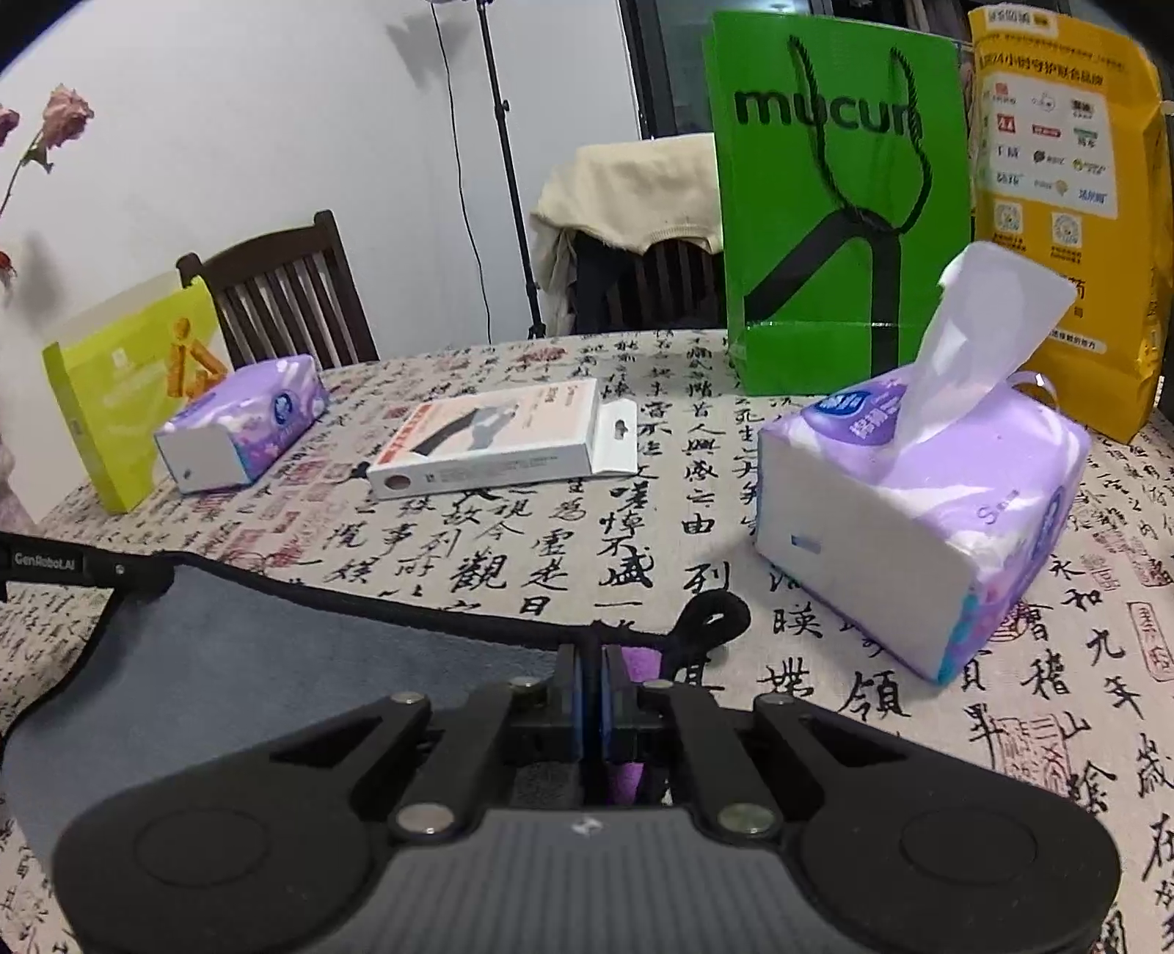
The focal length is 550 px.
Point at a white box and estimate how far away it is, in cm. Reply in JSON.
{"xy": [540, 432], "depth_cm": 29.1}
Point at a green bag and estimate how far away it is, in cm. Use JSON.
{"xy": [845, 203], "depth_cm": 26.4}
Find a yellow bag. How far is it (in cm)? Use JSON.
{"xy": [144, 349], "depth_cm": 36.8}
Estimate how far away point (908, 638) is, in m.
0.15
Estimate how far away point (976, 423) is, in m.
0.15
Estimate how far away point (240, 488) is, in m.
0.36
